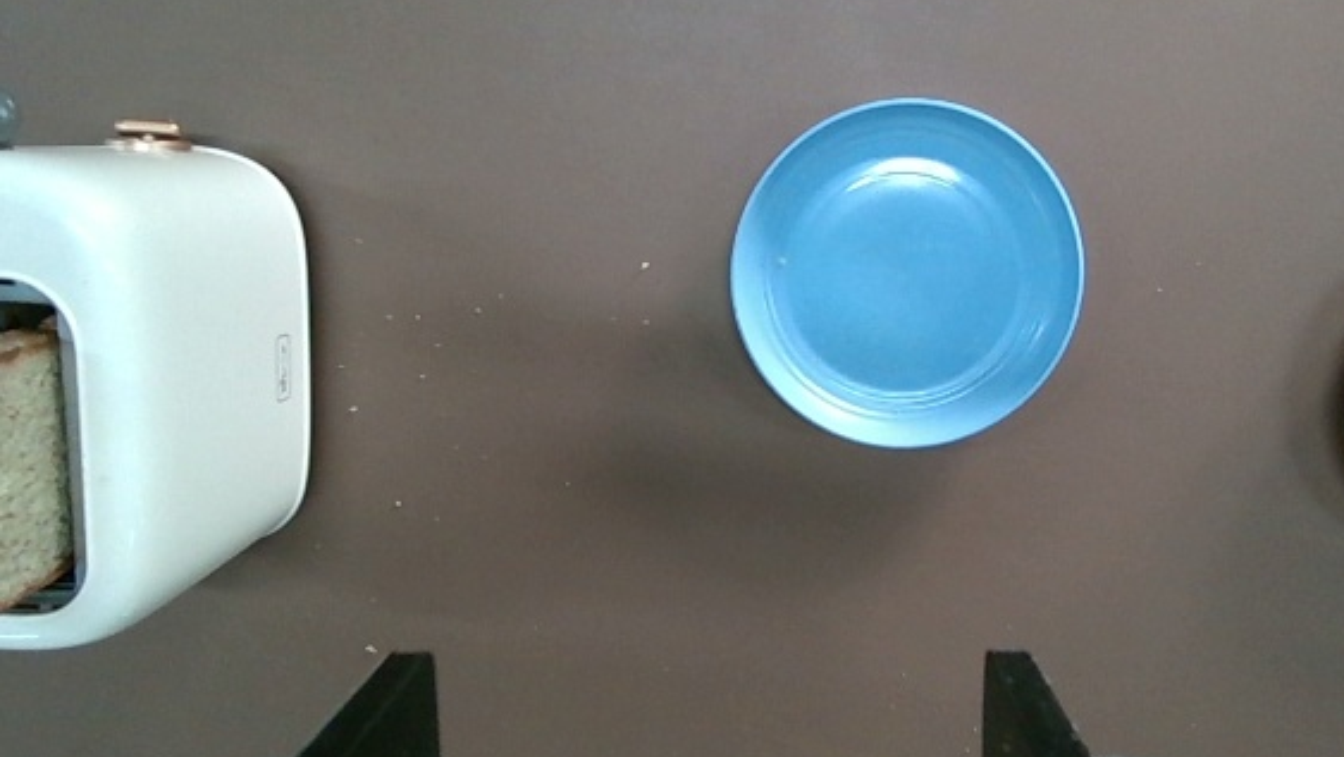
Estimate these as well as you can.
Prompt: Would the blue plate make it through a 8 centimeters-wide passage?
Response: no

Prompt: Please identify which of the blue plate and the white toaster is nearest the camera.
Response: the white toaster

Prompt: What's the depth to the brown wholegrain bread slice? No need to be exact.
Response: 39 centimeters

